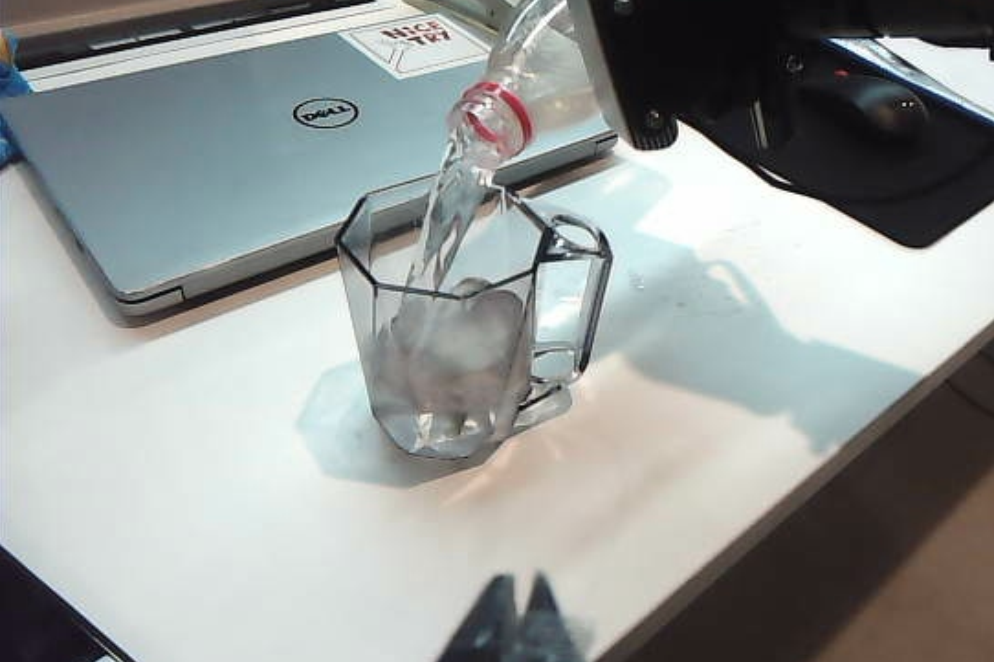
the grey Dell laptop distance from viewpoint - 0.47 m
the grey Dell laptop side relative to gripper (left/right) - left
